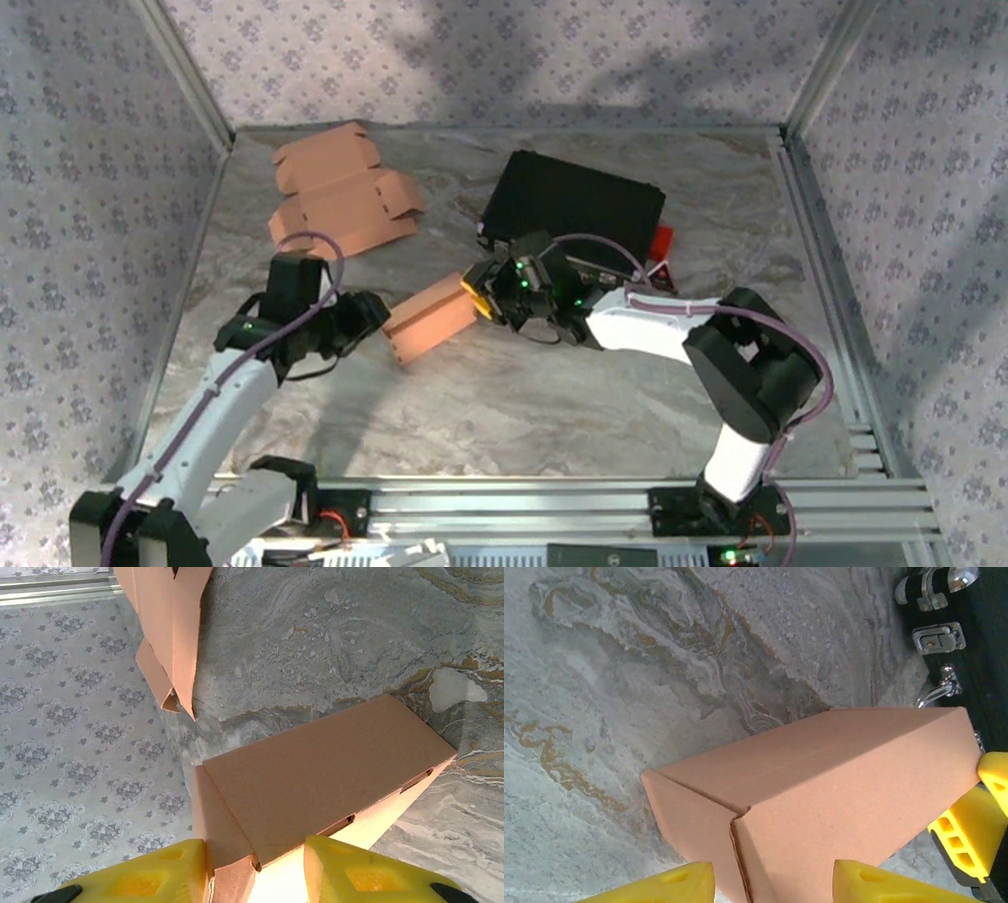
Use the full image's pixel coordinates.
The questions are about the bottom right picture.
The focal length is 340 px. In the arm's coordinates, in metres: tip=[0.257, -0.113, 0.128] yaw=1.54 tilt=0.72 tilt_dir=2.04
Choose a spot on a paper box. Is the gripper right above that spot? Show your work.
Paper box: at (831, 778)
Spot straight below the gripper: (737, 856)
Gap right in the image ≈ 0.037 m
Gap up in the image ≈ 0.022 m
Image right, in the arm's axes = (cos(yaw), sin(yaw)) = (cos(1.54), sin(1.54)) = (0.031, 1.000)
Image up, in the arm's axes = (-sin(yaw), cos(yaw)) = (-1.000, 0.031)
Move = gap right × image right + gap up × image up = 0.037 × (0.031, 1.000) + 0.022 × (-1.000, 0.031) = (-0.021, 0.038) m
Goal = tip + move = (0.257, -0.113) + (-0.021, 0.038) = (0.236, -0.075) m
Distance to move = √((-0.021)² + 0.038²) = 0.043 m
Lined up (within 0.02 m)? 0.043 ≥ 0.02, so no
